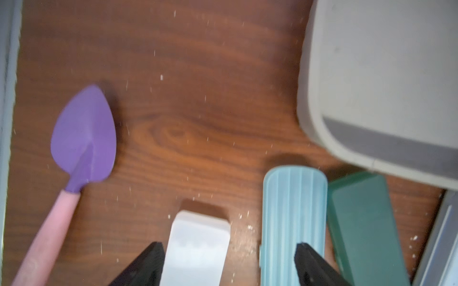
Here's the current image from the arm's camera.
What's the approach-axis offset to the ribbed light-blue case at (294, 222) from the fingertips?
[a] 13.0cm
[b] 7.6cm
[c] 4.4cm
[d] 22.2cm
[b] 7.6cm
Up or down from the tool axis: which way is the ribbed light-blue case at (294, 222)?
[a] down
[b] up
[a] down
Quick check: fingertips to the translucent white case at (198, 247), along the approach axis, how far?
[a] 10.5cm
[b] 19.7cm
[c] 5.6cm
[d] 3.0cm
[c] 5.6cm
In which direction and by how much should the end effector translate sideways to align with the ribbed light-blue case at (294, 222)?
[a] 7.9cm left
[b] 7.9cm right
[b] 7.9cm right
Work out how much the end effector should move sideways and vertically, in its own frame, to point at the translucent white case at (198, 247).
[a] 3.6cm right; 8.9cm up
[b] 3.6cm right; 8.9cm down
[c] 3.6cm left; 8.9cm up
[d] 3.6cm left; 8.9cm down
[d] 3.6cm left; 8.9cm down
